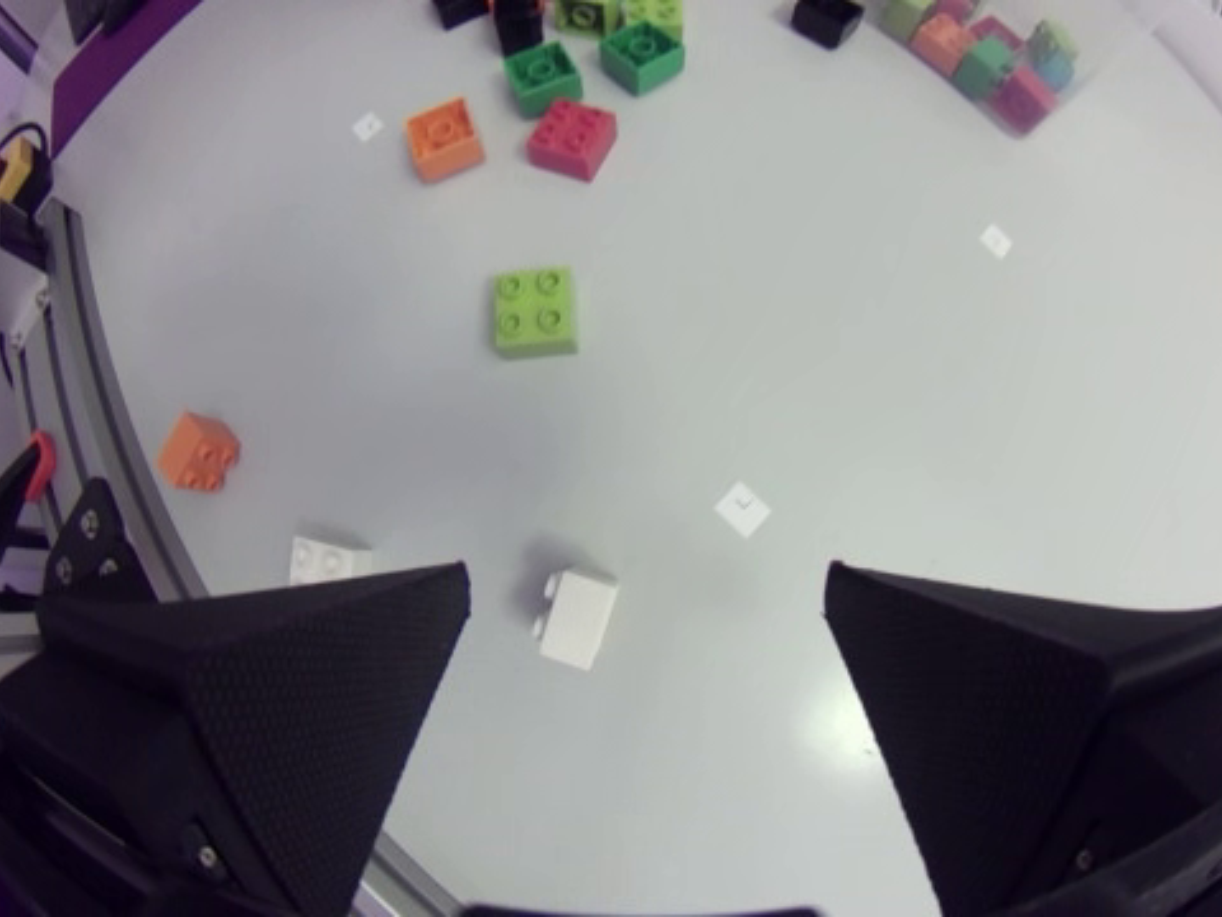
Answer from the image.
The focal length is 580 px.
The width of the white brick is two centimetres.
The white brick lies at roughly nineteen centimetres from the camera.
